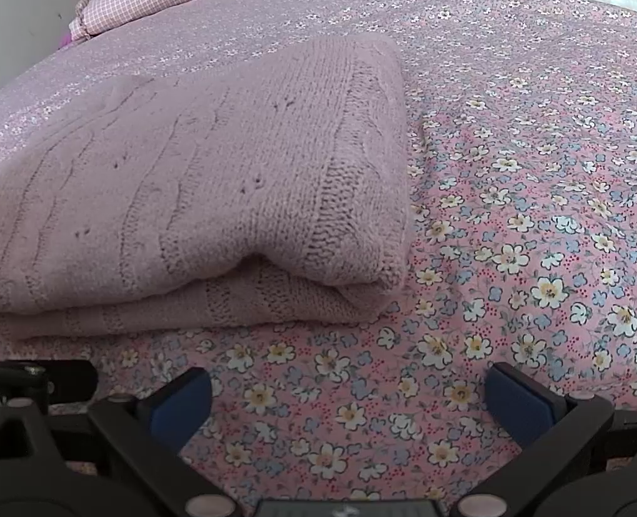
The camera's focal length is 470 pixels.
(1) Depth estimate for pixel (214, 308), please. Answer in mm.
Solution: 158 millimeters
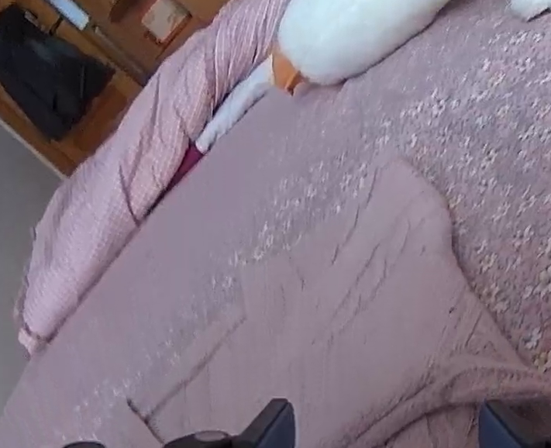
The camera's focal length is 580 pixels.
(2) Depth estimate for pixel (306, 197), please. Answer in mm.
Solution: 457 millimeters
